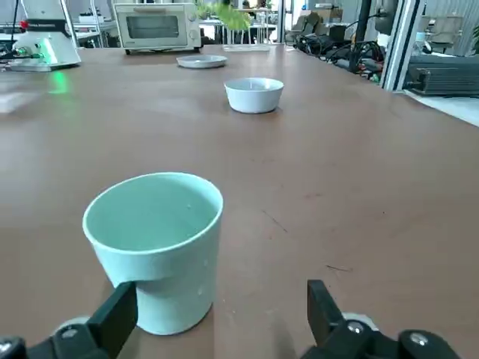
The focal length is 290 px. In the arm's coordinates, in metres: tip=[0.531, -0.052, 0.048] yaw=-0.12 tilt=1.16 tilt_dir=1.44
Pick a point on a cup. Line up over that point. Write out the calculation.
Cup: at (152, 226)
Spot straight below the gripper: (226, 337)
Gap right in the picture ≈ -0.052 m
Gap up in the picture ≈ 0.050 m
Picture right, in the arm's axes = (cos(yaw), sin(yaw)) = (cos(-0.12), sin(-0.12)) = (0.993, -0.120)
Picture up, in the arm's axes = (-sin(yaw), cos(yaw)) = (0.120, 0.993)
Move = gap right * picture right + gap up * picture up = -0.052 * (0.993, -0.120) + 0.050 * (0.120, 0.993) = (-0.046, 0.056) m
New position = tip + move = (0.531, -0.052) + (-0.046, 0.056) = (0.485, 0.004) m
Length of the move = sqrt((-0.046)^2 + 0.056^2) = 0.072 m
Lined up before the move (within 0.02 m)? 0.072 >= 0.02, so no
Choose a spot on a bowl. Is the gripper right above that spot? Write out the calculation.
Bowl: at (251, 95)
Spot straight below the gripper: (226, 337)
Gap right in the picture ≈ 0.031 m
Gap up in the picture ≈ 0.436 m
Picture right, in the arm's axes = (cos(yaw), sin(yaw)) = (cos(-0.12), sin(-0.12)) = (0.993, -0.120)
Picture up, in the arm's axes = (-sin(yaw), cos(yaw)) = (0.120, 0.993)
Move = gap right * picture right + gap up * picture up = 0.031 * (0.993, -0.120) + 0.436 * (0.120, 0.993) = (0.083, 0.429) m
New position = tip + move = (0.531, -0.052) + (0.083, 0.429) = (0.614, 0.377) m
Length of the move = sqrt(0.083^2 + 0.429^2) = 0.437 m
Lined up (within 0.02 m)? 0.437 >= 0.02, so no
